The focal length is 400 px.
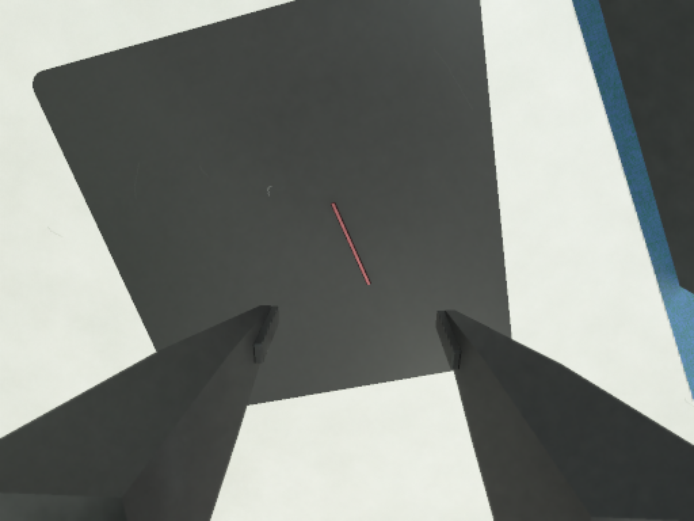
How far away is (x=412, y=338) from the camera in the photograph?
1.013 feet

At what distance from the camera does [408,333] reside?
30.7cm

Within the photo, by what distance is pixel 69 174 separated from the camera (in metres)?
0.269

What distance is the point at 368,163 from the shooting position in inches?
10.28

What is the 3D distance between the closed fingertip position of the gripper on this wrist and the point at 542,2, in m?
0.214

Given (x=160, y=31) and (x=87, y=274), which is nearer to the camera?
(x=160, y=31)

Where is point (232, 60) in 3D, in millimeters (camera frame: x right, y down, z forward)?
(-68, -119, 241)

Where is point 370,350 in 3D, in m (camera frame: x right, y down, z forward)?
(0.018, 0.070, 0.314)

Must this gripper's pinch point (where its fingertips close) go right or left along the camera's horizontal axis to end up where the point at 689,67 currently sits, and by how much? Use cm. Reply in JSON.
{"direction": "right", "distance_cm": 51.7}

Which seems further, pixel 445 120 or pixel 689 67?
pixel 689 67

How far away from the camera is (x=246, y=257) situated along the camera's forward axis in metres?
0.288

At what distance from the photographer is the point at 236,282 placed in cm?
29.5

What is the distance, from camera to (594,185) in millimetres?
263

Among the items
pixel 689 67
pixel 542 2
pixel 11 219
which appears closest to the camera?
pixel 542 2

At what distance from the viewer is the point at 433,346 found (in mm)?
311

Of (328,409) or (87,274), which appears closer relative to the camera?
(87,274)

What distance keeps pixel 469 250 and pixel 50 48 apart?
29.1cm

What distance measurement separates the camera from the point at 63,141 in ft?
0.857

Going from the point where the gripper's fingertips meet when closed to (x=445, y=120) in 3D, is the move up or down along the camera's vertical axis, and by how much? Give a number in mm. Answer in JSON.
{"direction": "up", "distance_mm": 106}

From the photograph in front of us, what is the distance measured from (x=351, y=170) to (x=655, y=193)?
2.890 ft

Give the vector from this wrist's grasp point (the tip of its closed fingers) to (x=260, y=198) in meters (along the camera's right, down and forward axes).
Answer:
(-0.061, -0.060, 0.133)

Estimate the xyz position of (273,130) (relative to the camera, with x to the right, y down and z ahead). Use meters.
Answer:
(-0.047, -0.082, 0.255)

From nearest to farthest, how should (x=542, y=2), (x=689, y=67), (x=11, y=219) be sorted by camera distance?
(x=542, y=2) → (x=11, y=219) → (x=689, y=67)

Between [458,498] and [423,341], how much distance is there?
0.173 m

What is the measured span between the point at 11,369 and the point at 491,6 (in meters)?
0.436

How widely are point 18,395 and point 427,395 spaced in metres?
0.342

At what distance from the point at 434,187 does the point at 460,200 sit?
0.019 m
